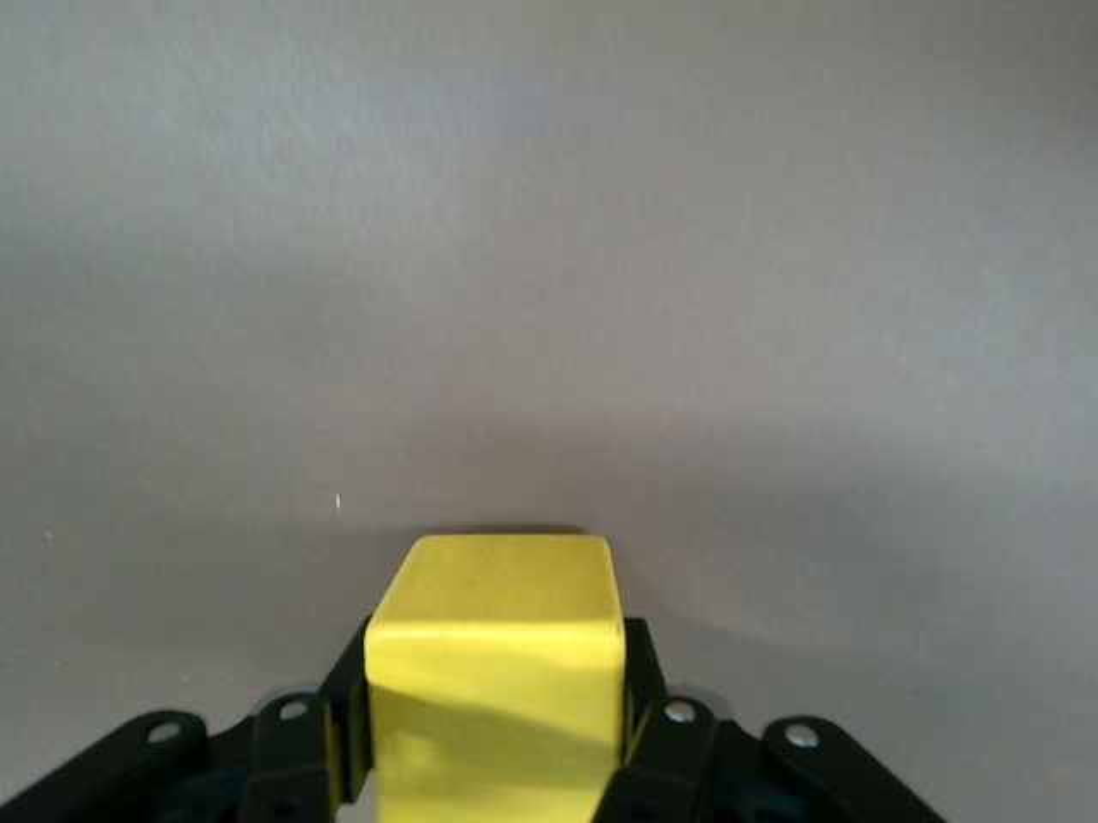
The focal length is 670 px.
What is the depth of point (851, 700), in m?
0.18
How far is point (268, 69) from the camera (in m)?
0.16
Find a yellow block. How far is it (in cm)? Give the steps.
Position in the image: (498, 630)
Endpoints: (368, 678), (621, 678)
Apparent size = 621 − 368 = 253 px
Physical size ≈ 4.8 cm
Distance from the camera = focal length × physical size / apparent size = 670 × 4.8 / 253 = 12.7 cm
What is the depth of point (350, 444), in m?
0.17
